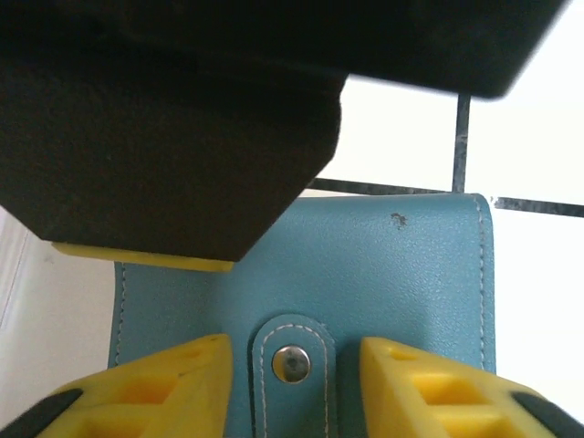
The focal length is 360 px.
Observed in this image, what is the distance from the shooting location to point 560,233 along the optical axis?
11.1 cm

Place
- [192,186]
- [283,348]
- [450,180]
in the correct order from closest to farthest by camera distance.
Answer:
[192,186]
[283,348]
[450,180]

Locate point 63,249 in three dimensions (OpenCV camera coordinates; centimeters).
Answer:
(-4.2, 0.5, 6.7)

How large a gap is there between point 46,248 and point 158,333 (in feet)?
0.20

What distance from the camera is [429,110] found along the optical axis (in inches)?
4.68

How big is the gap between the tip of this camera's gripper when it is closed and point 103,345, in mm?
67

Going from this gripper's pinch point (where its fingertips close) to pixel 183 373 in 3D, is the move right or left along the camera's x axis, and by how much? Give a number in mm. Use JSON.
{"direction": "left", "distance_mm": 22}

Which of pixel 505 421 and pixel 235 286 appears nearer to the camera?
pixel 505 421

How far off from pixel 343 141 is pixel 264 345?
6.9cm

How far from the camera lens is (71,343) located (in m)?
0.12

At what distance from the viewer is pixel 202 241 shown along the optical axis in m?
0.07

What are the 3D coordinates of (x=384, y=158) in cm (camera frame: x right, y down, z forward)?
(3.1, -2.1, 11.8)

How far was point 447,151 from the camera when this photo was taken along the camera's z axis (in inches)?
4.60

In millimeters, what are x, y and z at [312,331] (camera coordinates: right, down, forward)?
(5, 27, 89)

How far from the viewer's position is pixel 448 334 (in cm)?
9.0

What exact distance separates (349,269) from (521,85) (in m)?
0.09

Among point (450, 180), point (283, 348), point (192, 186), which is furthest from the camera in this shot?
point (450, 180)

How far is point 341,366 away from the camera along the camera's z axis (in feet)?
0.30

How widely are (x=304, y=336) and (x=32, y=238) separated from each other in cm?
10.1

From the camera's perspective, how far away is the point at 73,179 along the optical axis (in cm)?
5.3

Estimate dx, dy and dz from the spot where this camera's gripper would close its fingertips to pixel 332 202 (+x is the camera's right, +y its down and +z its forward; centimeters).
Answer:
(1.0, -3.9, 0.2)

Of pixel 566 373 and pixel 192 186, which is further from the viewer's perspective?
pixel 566 373

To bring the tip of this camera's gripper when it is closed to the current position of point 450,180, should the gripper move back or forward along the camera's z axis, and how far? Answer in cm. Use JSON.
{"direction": "forward", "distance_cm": 2.2}

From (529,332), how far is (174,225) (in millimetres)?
109

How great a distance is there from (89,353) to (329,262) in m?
0.09

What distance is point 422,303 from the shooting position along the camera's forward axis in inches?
3.56

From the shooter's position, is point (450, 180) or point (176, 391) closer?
point (176, 391)
